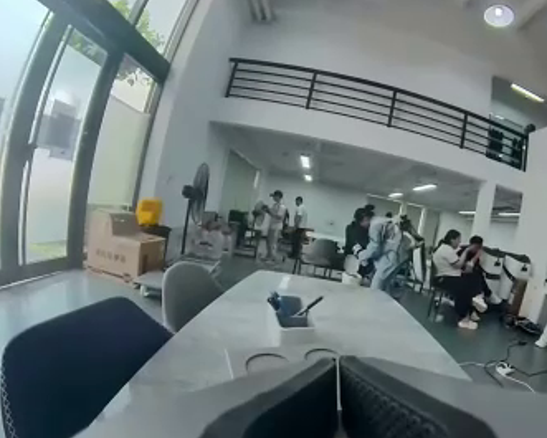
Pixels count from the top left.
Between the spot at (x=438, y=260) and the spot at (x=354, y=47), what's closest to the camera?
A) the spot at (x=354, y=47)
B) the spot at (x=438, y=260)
B) the spot at (x=438, y=260)
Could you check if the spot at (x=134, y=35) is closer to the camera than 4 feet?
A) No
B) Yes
A) No
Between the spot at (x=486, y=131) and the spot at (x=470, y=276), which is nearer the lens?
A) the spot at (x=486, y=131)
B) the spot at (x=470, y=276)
B) the spot at (x=470, y=276)
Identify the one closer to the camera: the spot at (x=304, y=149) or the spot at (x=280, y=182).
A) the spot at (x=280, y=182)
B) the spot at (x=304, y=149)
B) the spot at (x=304, y=149)
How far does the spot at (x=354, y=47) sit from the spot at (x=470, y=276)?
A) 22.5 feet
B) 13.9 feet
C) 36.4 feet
B) 13.9 feet
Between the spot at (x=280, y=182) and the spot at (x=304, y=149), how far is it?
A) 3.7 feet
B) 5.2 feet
B) 5.2 feet
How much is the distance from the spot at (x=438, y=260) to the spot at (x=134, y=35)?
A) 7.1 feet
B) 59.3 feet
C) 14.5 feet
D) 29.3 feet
C) 14.5 feet
